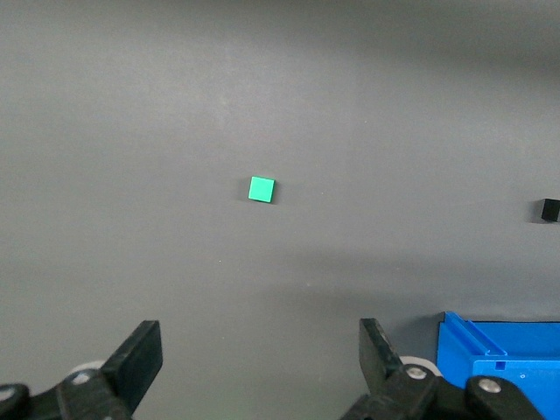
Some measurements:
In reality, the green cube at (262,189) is 41mm wide.
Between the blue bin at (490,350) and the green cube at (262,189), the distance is 402mm.
